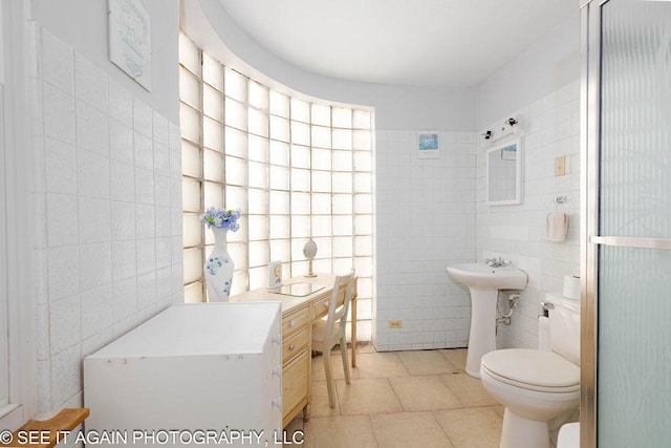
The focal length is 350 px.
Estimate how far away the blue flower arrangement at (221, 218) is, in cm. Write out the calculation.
Edges: (201, 216), (239, 222)
Physical size ~ 19.8 cm
Size in the image = sqrt((239 - 201)**2 + (222 - 216)**2) = 38 px
Distance from the camera = focal length * physical size / size in the image = 350 * 19.8 / 38 = 182.4 cm
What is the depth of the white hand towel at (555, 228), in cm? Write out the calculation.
Edges: (557, 211), (557, 242)
Physical size ~ 19.3 cm
Size in the image = 242 - 211 = 31 px
Distance from the camera = focal length * physical size / size in the image = 350 * 19.3 / 31 = 217.9 cm
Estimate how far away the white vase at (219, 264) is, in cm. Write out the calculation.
Edges: (224, 228), (214, 302)
Physical size ~ 38.0 cm
Size in the image = sqrt((224 - 214)**2 + (302 - 228)**2) = 75 px
Distance from the camera = focal length * physical size / size in the image = 350 * 38.0 / 75 = 177.3 cm
